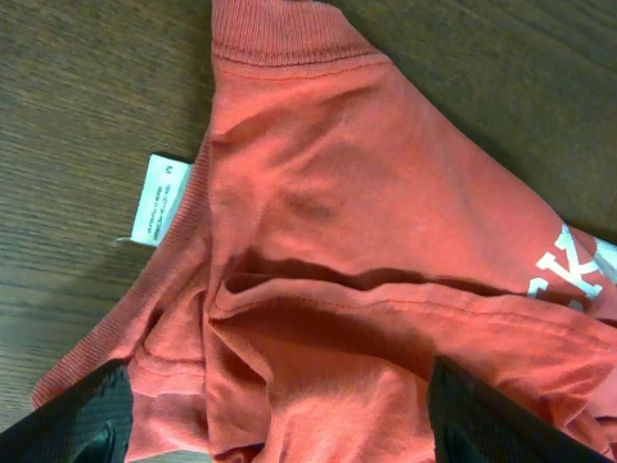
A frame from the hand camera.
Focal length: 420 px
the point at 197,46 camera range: 14.3 cm
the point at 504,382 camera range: 21.0 cm
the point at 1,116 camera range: 13.0 cm
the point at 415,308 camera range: 18.5 cm
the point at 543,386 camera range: 21.5 cm
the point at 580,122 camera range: 20.3 cm
